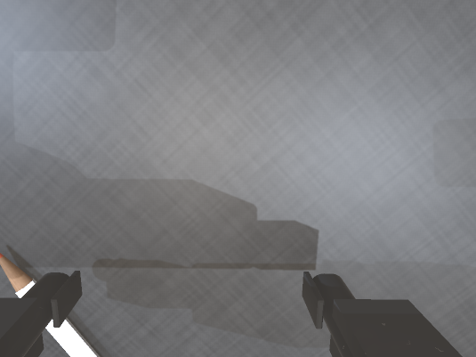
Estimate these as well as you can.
the pencil ahead of fingertips along the gripper's pointing direction: 0.8 cm
gripper tip distance to pixel [270, 238]: 3.8 cm
jaw tips to pixel [246, 344] forward along the gripper's axis: 1.6 cm
pixel [28, 109] distance along gripper axis: 1.5 cm
the pencil L/R of the jaws: left
end effector line-up move for pixel [28, 109]: left: 6.5 cm, then up: 6.6 cm
